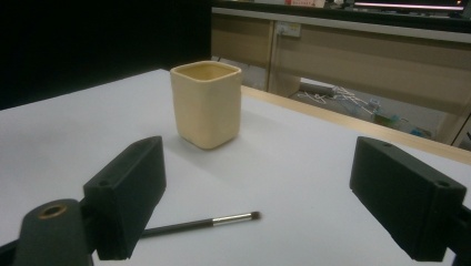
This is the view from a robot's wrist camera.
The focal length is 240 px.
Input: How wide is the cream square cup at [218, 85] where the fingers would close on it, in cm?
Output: roughly 9.7 cm
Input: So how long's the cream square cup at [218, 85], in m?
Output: That's around 0.135 m.
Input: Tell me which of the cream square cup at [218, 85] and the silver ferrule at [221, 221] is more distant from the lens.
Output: The cream square cup is the more distant one.
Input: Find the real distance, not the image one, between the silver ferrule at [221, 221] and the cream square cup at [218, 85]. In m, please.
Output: Close to 0.165 m.
